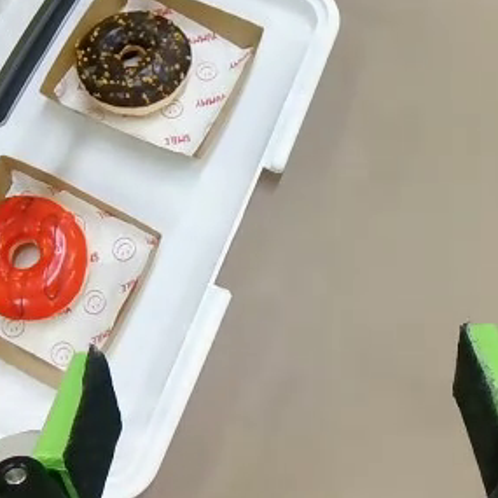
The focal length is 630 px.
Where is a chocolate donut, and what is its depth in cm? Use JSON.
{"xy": [133, 58], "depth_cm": 50.5}
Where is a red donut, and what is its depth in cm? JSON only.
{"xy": [41, 290], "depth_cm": 42.4}
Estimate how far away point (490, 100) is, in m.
0.537
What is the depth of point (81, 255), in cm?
43.9
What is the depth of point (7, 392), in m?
0.405
